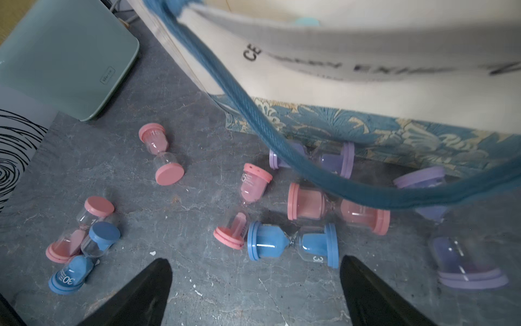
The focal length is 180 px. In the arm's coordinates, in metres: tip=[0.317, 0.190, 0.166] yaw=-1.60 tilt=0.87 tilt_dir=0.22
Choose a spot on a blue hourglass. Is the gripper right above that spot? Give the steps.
Blue hourglass: pixel (291, 244)
Going straight down, the gripper lands at: (291, 249)
Offset right in the image ≈ 0.002 m
Offset up in the image ≈ 0.006 m
Image right, in the arm's axes = (cos(yaw), sin(yaw)) = (cos(-1.60), sin(-1.60)) = (-0.029, -1.000)
Image up, in the arm's axes = (-sin(yaw), cos(yaw)) = (1.000, -0.029)
Move = offset right · image right + offset up · image up = 0.002 · (-0.029, -1.000) + 0.006 · (1.000, -0.029) = (0.006, -0.002) m
New position = tip + move = (0.317, 0.190) + (0.006, -0.002) = (0.323, 0.188) m
Distance to move = √(0.006² + (-0.002)²) = 0.006 m
Lined up (within 0.02 m)? 0.006 < 0.02, so yes
